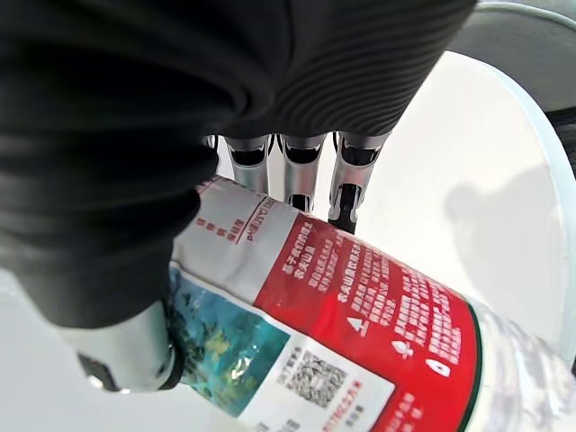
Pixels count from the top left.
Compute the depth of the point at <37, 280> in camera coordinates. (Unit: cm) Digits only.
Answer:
5.3
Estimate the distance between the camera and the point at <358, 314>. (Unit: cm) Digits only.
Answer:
8.4
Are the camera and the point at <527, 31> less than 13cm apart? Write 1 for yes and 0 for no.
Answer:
0
